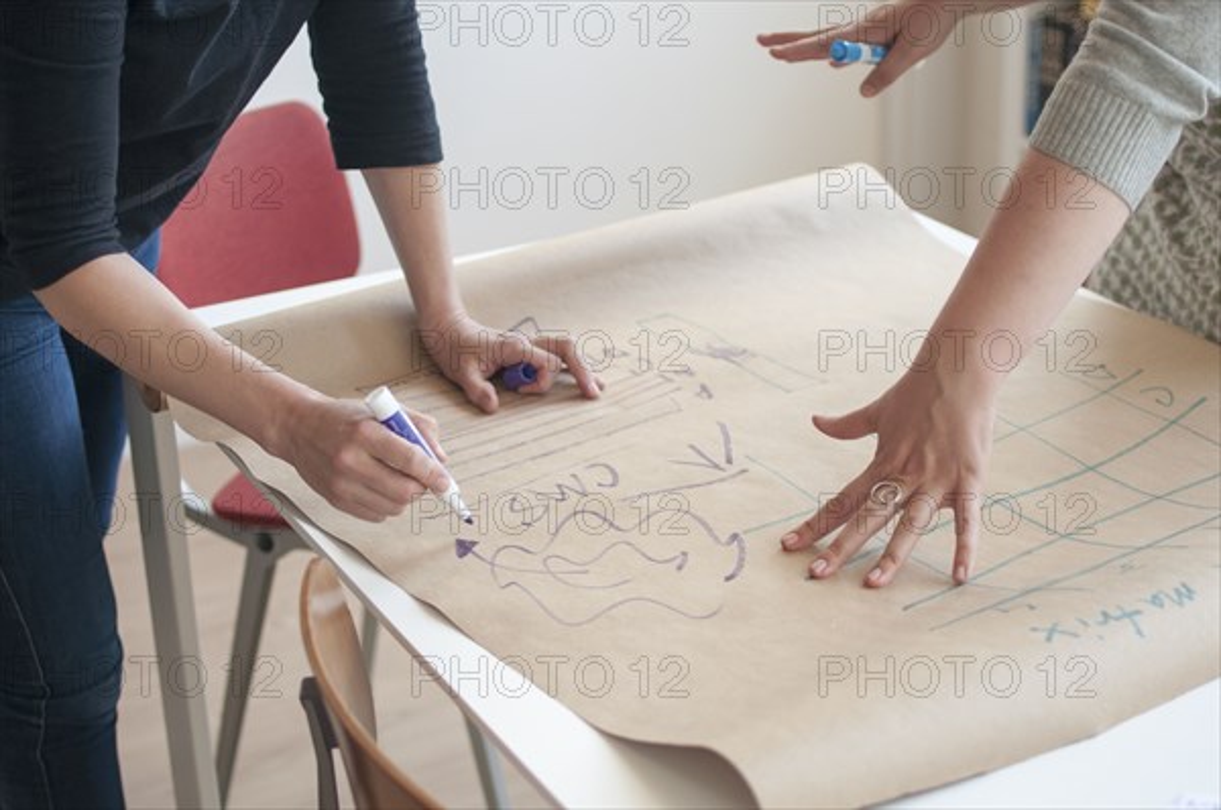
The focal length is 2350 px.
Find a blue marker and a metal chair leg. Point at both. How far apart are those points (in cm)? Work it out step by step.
Blue marker: at (412, 434), depth ≈ 188.2 cm
Metal chair leg: at (245, 654), depth ≈ 272.5 cm
Offset in the image plane ≈ 37.4 cm
Depth offset = 272.5 - 188.2 = 84.3 cm
Total distance = √(offset in the image plane² + depth offset²) = √(37.4² + 84.3²) = 92.2 cm
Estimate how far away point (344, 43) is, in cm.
226.0
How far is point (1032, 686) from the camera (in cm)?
169.0
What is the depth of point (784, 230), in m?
2.426
